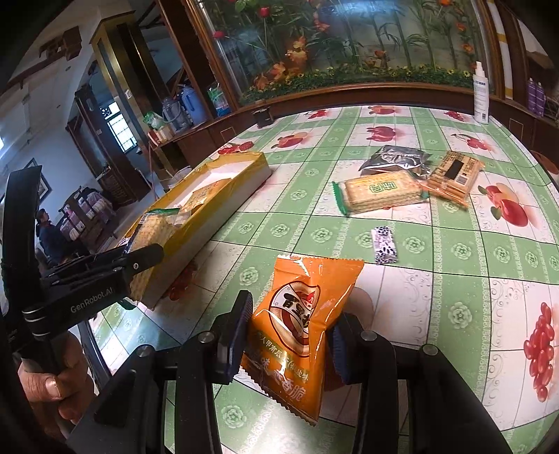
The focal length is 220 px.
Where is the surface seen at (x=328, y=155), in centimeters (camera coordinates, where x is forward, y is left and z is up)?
(35.1, -7.5, 14.9)

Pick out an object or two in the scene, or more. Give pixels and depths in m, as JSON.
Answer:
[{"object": "box", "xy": [224, 199], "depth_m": 0.286}, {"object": "orange snack bag", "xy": [300, 325], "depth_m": 0.094}, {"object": "green fruit-patterned tablecloth", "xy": [437, 279], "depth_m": 0.150}, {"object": "silver bag", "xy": [395, 157], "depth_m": 0.248}, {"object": "cracker pack", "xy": [154, 234], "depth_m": 0.175}, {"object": "biscuit-stick pack", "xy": [454, 175], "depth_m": 0.198}]

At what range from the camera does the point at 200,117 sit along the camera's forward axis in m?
1.443

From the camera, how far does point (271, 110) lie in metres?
1.248

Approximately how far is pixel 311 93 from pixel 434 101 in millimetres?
734

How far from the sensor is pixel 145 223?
0.610ft

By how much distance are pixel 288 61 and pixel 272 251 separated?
1.340 m

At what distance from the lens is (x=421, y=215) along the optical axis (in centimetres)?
20.1

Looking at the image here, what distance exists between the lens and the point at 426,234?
184 millimetres

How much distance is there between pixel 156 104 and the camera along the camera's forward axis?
1.595 metres

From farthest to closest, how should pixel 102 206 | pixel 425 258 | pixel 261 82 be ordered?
pixel 102 206 → pixel 261 82 → pixel 425 258

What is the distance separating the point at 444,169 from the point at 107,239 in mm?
3757

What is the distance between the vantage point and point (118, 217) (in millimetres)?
3008

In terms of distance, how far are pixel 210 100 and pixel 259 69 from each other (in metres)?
0.476

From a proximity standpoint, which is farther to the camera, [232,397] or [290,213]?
[290,213]

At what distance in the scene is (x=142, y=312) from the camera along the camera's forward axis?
229mm

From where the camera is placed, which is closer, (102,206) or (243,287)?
(243,287)

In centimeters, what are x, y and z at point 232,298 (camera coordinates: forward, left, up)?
(20.6, 5.2, -5.8)
